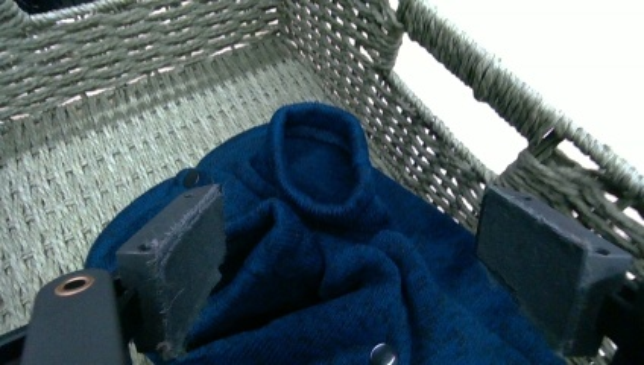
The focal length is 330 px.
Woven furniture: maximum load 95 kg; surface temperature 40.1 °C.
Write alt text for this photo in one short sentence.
A robot gripper hovers over a rumpled dark blue garment on a woven wicker-style seat.
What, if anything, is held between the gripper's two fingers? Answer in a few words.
Nothing gripped; fingers are open
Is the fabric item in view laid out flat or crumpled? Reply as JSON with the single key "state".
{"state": "crumpled"}
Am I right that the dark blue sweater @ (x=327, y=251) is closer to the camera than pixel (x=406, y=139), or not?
Yes
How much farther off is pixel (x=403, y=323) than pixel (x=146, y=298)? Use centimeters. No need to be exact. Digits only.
7
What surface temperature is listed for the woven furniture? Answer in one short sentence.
The woven furniture's surface temperature is listed as 40.1 °C.
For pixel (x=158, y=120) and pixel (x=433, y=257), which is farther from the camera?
pixel (x=158, y=120)
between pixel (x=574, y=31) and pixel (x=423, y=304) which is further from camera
pixel (x=574, y=31)
